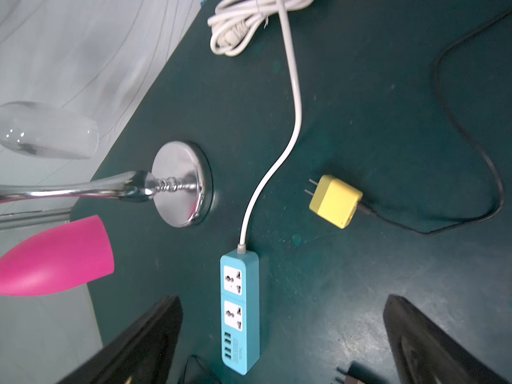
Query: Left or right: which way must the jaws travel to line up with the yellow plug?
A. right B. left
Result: A
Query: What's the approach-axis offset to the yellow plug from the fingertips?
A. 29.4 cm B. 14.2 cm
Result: B
